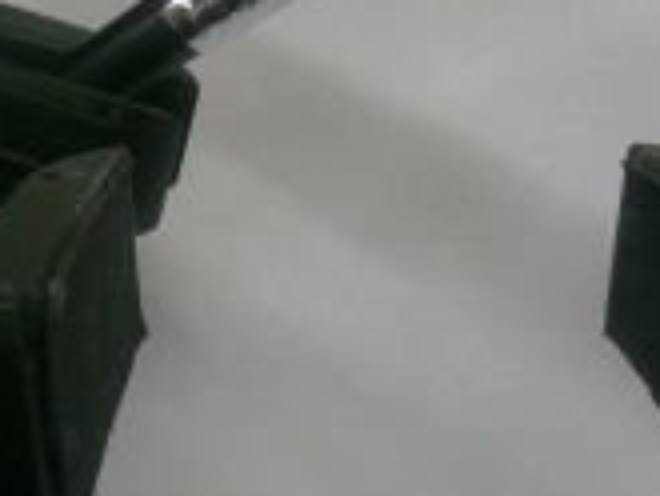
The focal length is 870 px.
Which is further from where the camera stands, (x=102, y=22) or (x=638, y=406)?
(x=102, y=22)

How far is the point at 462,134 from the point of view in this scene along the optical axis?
21.3cm

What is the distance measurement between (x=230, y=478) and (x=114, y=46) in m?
0.10

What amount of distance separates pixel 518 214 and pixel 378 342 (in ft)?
0.14

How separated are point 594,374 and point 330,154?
8.3 centimetres

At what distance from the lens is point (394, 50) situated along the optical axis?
227 mm

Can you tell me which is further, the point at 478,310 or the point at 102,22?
the point at 102,22

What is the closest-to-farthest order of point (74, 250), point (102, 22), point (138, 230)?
point (74, 250), point (138, 230), point (102, 22)

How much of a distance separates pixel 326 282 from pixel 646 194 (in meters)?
0.12

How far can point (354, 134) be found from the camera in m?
0.22

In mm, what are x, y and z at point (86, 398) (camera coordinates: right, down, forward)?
(-23, 14, 83)

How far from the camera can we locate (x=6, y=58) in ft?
0.49

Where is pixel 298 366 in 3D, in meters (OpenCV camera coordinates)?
(-0.007, 0.027, 0.200)

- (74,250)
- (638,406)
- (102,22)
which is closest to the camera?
(74,250)

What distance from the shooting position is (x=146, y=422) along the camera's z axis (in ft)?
0.67

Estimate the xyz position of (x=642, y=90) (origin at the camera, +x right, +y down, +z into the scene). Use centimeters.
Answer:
(7.4, -3.7, 20.6)

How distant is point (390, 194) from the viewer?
21.1 cm

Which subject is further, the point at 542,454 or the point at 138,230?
the point at 542,454

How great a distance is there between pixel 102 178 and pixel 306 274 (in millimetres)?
117

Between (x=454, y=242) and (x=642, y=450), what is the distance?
0.197 feet

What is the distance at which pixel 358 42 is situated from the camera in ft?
0.76

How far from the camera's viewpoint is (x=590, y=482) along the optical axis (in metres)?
0.17

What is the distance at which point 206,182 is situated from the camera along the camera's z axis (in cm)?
22.6
